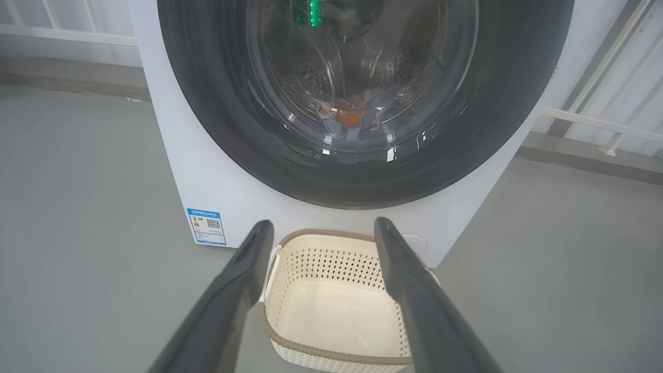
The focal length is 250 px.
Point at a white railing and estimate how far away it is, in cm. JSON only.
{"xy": [65, 34], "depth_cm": 97.8}
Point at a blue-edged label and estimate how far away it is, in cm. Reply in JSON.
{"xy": [205, 219], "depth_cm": 52.3}
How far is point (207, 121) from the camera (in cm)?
35.7
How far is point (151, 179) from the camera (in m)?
0.732
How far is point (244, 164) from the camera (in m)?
0.399
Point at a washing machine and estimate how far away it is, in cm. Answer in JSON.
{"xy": [296, 133], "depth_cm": 40.5}
